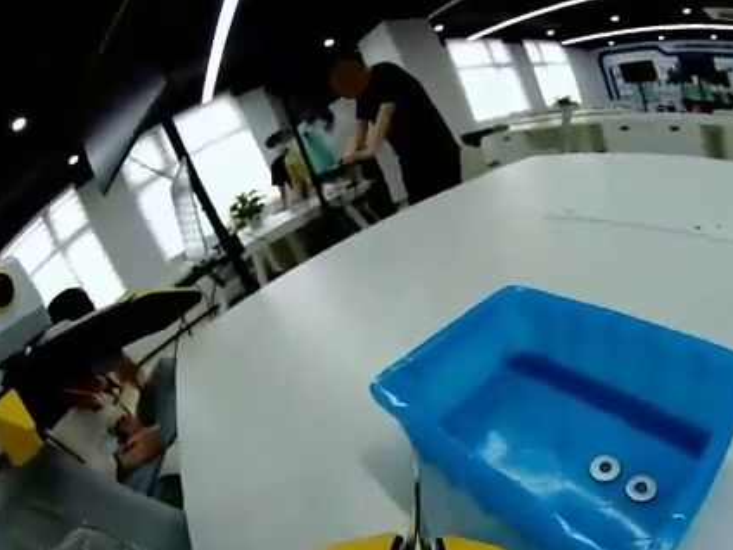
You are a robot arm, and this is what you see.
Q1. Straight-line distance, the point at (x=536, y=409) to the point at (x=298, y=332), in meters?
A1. 0.328 m

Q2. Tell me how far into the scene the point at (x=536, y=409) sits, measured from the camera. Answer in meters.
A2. 0.187 m

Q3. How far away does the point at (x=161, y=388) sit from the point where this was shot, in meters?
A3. 0.920 m

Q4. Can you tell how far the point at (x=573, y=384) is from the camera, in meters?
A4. 0.189 m

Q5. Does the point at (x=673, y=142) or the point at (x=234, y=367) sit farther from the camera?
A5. the point at (x=673, y=142)

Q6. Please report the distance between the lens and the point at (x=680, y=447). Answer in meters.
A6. 0.116 m

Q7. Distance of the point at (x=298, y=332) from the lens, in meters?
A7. 0.456 m

